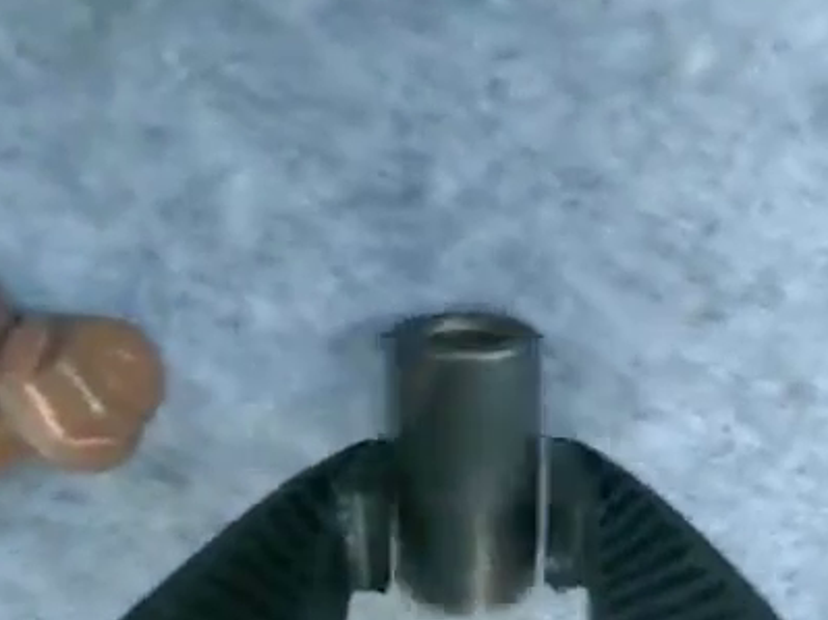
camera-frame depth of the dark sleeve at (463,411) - 10.4 cm
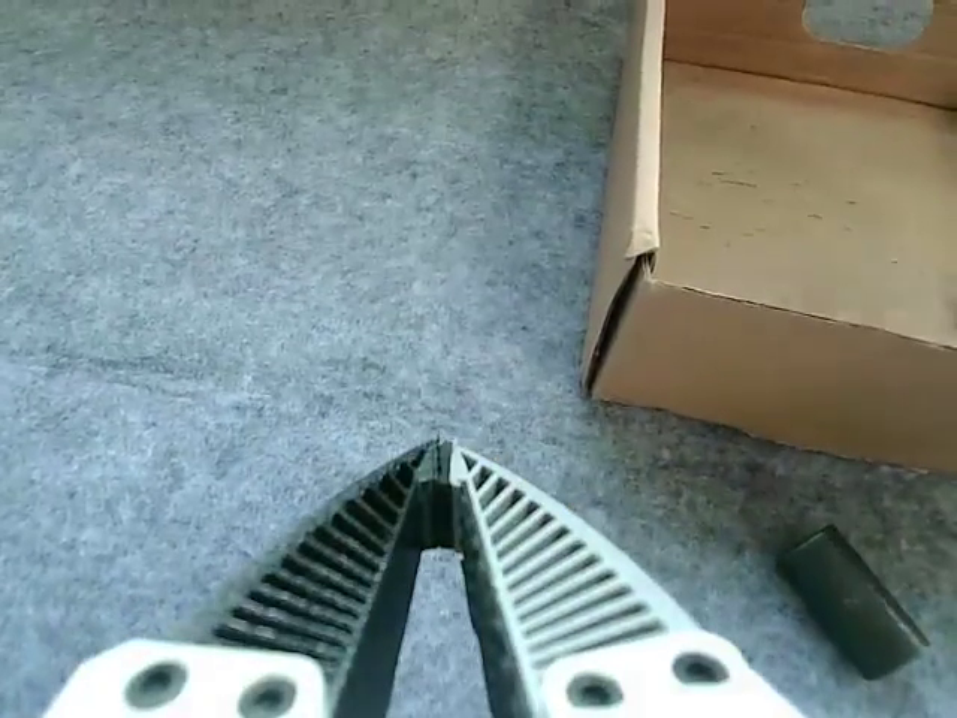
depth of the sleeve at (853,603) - 15.8 cm
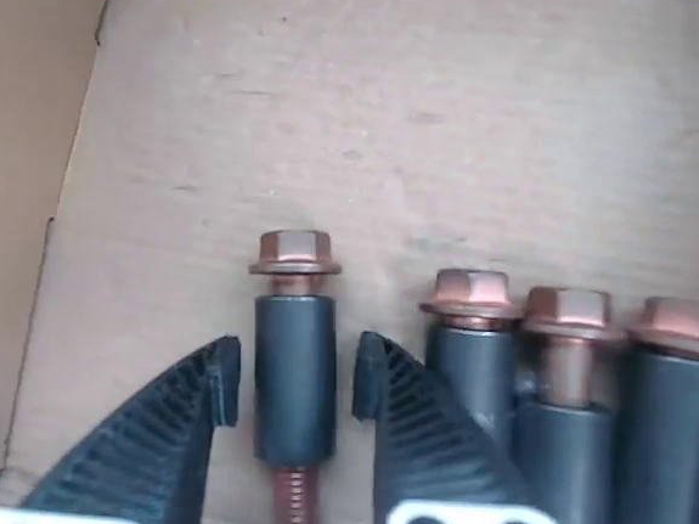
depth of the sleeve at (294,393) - 12.5 cm
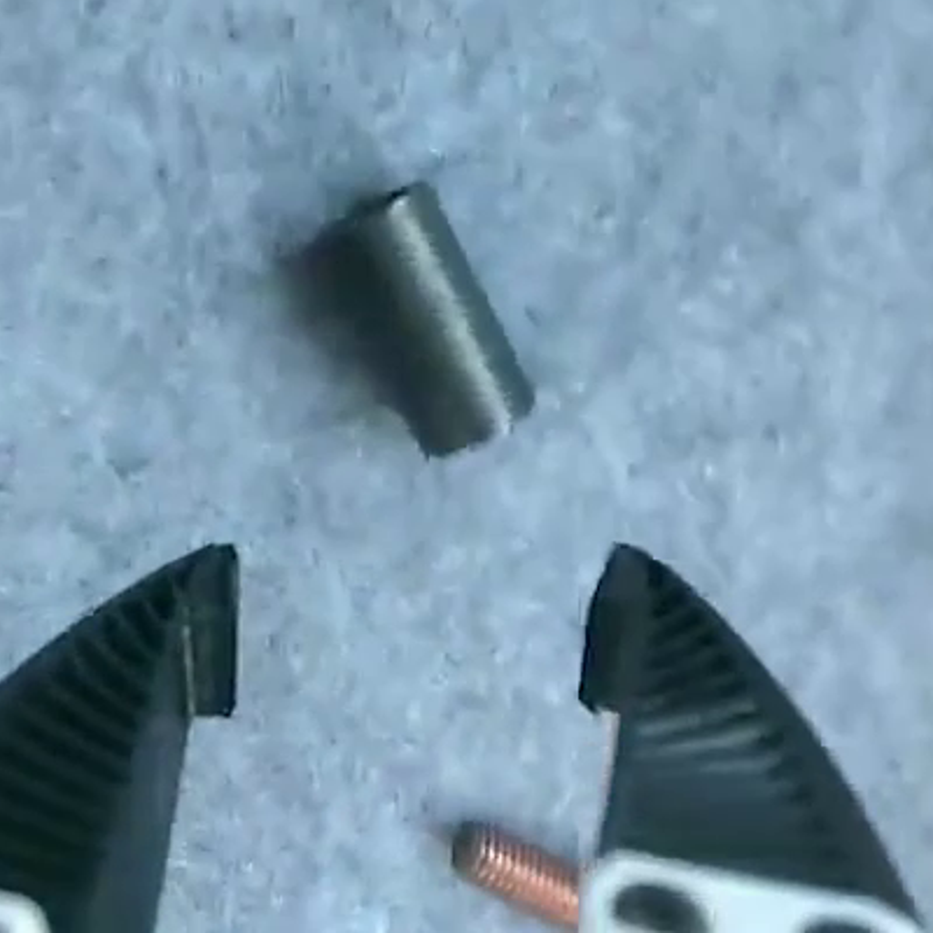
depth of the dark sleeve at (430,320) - 14.6 cm
